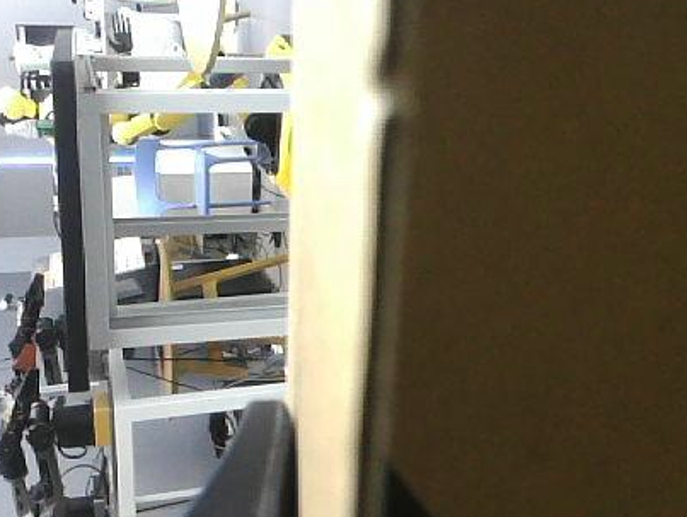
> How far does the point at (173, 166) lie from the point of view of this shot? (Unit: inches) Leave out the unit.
151.9
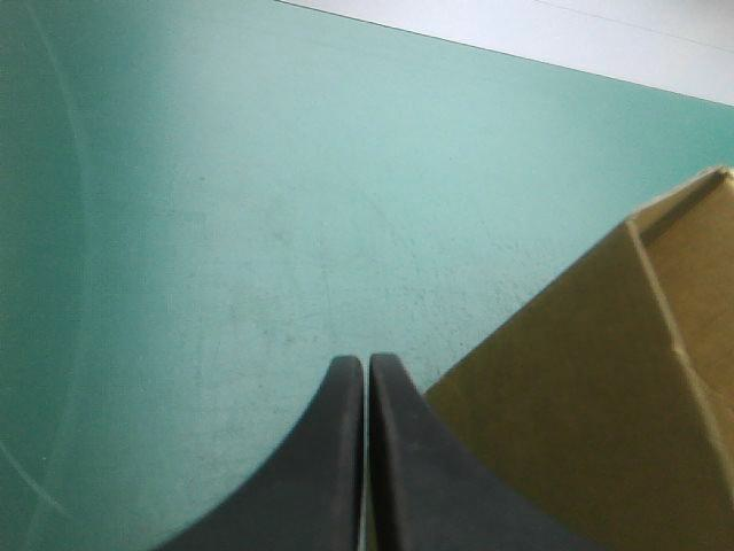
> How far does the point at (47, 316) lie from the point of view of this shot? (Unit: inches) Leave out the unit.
13.6
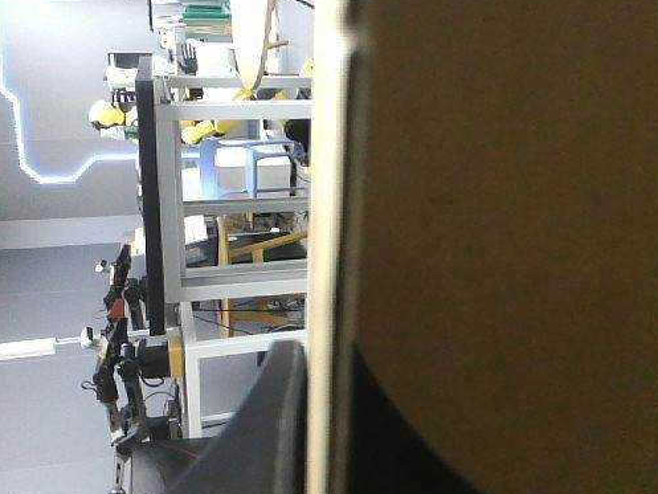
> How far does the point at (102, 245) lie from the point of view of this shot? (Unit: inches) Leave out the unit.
219.3
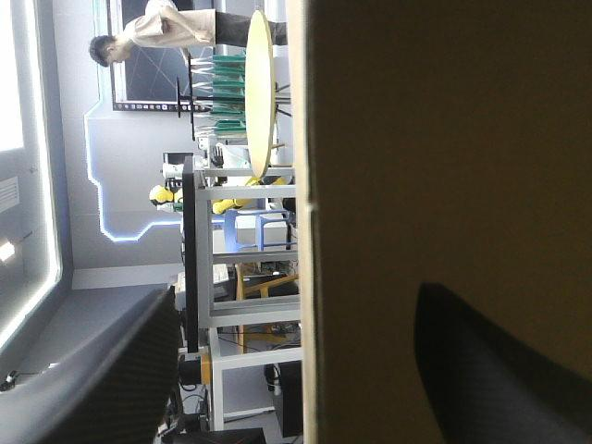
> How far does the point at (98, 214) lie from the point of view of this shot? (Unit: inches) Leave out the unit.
210.4
